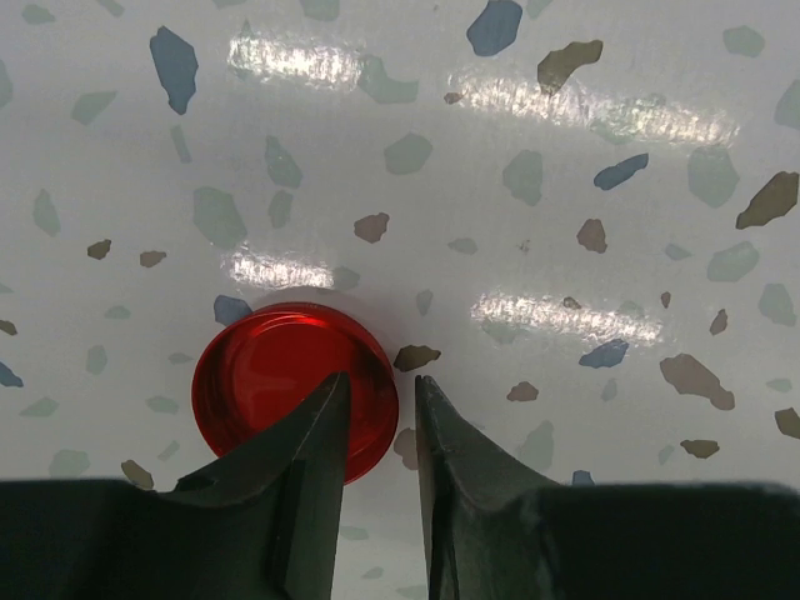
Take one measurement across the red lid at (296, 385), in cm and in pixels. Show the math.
Real span ≈ 6.5 cm
Endpoints: (197, 365), (398, 406)
Apparent span = √((398 - 197)² + (406 - 365)²) = 205 px
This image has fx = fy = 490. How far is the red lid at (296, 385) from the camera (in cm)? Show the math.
Depth = focal length × real span / apparent span = 490 × 6.5 / 205 = 15.5 cm
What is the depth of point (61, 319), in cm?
15.9
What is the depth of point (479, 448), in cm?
8.9
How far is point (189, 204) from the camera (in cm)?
14.6
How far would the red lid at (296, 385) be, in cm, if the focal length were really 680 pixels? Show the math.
Depth = focal length × real span / apparent span = 680 × 6.5 / 205 = 21.6 cm
